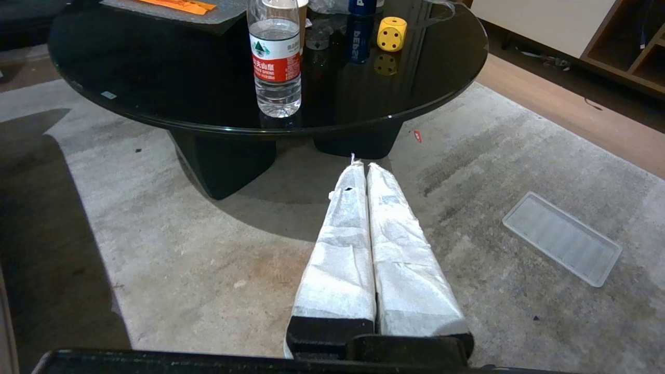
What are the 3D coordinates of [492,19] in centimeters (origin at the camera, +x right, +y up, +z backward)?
(79.3, 86.0, -164.9)

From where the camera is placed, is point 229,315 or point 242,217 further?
point 242,217

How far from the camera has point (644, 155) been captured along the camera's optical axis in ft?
3.913

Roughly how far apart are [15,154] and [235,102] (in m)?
0.953

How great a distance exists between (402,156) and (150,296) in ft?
2.651

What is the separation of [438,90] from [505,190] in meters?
0.594

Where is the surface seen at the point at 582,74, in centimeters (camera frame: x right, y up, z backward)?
(116.9, 55.5, -155.4)

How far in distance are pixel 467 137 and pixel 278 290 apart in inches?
33.17

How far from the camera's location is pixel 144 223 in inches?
34.29

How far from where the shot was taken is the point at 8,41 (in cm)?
140.2

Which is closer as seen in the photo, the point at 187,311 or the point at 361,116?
the point at 361,116

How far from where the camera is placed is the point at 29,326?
69.0cm

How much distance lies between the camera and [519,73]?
1.537 metres

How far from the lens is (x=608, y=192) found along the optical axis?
104.3 centimetres

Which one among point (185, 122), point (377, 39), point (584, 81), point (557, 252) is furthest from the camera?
point (584, 81)

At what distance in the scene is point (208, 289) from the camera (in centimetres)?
76.2

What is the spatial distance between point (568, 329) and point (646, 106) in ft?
4.031

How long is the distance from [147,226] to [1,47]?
126.0 centimetres

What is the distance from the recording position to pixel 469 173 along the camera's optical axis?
106.2cm

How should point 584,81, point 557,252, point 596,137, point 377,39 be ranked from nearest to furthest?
1. point 377,39
2. point 557,252
3. point 596,137
4. point 584,81

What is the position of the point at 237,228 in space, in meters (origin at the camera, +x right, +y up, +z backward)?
(-0.251, -0.093, -0.876)

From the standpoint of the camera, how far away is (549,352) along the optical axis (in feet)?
2.325

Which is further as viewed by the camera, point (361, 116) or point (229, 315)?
point (229, 315)
